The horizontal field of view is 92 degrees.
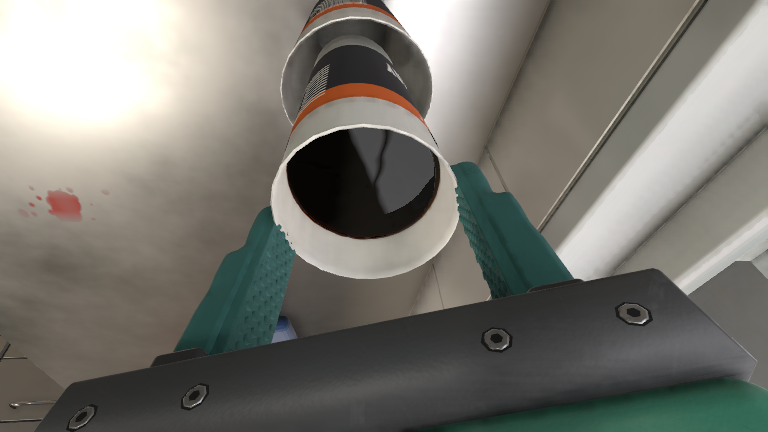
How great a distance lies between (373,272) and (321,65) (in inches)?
3.86

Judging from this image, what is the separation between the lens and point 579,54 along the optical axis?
248 millimetres

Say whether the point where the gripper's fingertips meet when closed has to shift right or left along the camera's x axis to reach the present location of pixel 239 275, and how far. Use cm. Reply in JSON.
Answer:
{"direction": "left", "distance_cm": 3.8}

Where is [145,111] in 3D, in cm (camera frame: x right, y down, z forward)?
(-19.9, -8.7, 30.8)

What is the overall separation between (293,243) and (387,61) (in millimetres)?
99

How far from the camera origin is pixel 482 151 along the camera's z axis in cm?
37.7

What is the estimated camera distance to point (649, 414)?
0.044 m

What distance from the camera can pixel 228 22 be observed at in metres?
0.266

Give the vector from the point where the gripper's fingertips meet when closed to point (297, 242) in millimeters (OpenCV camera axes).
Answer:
(-30, 15, 0)

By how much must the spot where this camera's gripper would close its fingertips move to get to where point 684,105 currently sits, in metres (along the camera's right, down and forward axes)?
(0.153, -0.050, 0.029)

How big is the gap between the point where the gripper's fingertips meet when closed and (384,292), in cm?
41.6

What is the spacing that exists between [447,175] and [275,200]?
0.211 feet

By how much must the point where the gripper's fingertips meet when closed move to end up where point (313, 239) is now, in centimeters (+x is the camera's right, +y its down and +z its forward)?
(-2.6, 1.5, 1.1)

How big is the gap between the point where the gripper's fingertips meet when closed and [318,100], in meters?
0.045

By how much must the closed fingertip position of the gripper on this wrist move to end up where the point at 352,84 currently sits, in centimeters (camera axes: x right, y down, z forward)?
(-0.6, -4.5, -1.5)

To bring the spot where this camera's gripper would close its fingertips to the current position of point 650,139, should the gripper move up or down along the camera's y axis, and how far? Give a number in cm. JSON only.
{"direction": "up", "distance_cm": 3.6}

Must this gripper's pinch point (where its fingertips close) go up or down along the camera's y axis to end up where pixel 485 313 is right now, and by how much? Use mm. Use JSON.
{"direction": "down", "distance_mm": 21}

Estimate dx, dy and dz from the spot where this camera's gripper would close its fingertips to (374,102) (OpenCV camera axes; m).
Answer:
(0.002, -0.035, -0.025)

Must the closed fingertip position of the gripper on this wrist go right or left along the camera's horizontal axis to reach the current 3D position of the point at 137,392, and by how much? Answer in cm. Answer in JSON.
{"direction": "left", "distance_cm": 3.8}

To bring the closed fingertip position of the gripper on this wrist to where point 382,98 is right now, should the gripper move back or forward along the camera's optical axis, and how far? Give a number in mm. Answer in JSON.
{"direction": "back", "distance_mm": 21}
